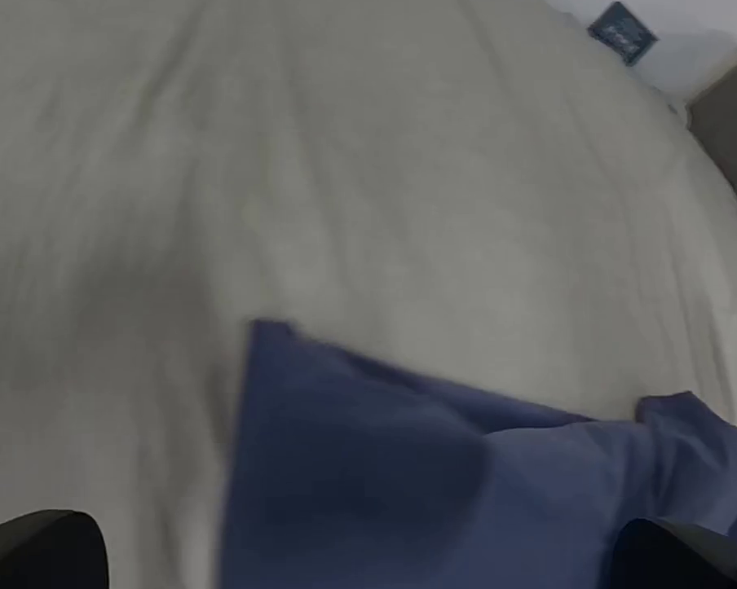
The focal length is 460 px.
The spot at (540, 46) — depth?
0.558m
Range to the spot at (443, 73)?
0.350m
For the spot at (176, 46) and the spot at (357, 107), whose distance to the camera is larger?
The spot at (357, 107)
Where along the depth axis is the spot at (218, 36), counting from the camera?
0.235m
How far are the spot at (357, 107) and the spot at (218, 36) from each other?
0.095m
